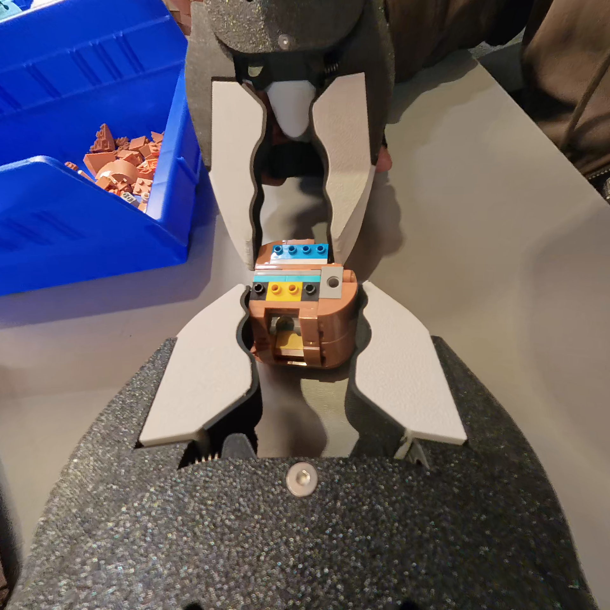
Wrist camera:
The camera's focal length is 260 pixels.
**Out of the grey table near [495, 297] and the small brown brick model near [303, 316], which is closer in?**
small brown brick model

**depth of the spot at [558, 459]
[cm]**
11.7

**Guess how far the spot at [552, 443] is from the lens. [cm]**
11.9

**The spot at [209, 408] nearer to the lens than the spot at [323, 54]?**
Yes.

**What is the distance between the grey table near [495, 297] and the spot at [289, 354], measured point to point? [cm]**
12.5

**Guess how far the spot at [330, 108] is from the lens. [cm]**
12.4

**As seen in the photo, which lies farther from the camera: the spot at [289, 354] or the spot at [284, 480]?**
spot at [289, 354]

